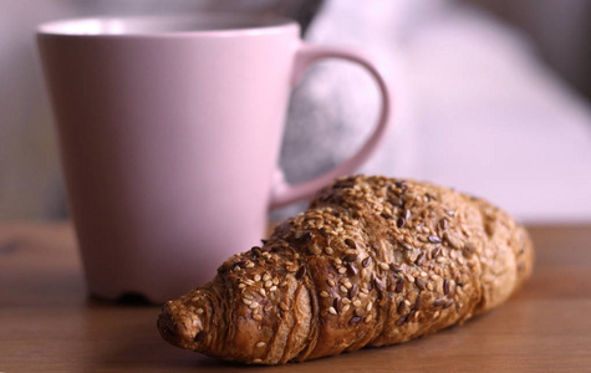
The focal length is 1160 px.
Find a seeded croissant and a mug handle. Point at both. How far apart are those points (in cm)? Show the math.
Seeded croissant: pixel (356, 276), depth ≈ 35.8 cm
Mug handle: pixel (356, 159), depth ≈ 44.3 cm
Gap across the image ≈ 3.8 cm
Depth gap = 44.3 - 35.8 = 8.5 cm
Straight-line distance = √(gap across the image² + depth gap²) = √(3.8² + 8.5²) = 9.3 cm
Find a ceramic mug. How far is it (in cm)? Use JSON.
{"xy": [177, 141], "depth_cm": 39.5}
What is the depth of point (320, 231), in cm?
36.5
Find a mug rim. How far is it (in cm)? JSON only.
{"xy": [111, 23], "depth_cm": 45.3}
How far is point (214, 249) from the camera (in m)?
0.410
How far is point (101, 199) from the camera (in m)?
0.404
